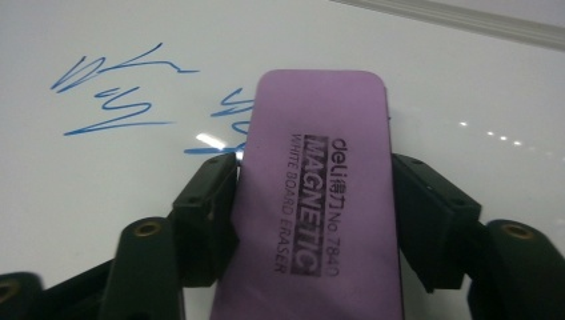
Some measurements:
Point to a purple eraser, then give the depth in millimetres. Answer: (320,200), 82 mm
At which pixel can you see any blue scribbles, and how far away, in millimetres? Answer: (113,94), 159 mm
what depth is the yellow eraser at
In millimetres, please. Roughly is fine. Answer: I can't find the yellow eraser in this picture.
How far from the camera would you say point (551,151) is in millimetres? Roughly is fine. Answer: 123 mm
